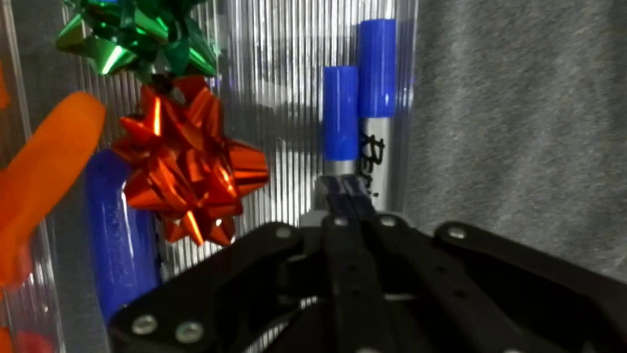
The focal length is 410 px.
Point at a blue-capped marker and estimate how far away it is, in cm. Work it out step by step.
Position in the image: (341, 152)
Edges: (322, 120), (357, 120)
Apparent span = 357 - 322 = 35 px
Actual span ≈ 1.6 cm
Distance = focal length * actual span / apparent span = 410 * 1.6 / 35 = 18.7 cm
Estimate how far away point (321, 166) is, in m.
0.216
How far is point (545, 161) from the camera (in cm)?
21.5
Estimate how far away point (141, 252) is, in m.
0.177
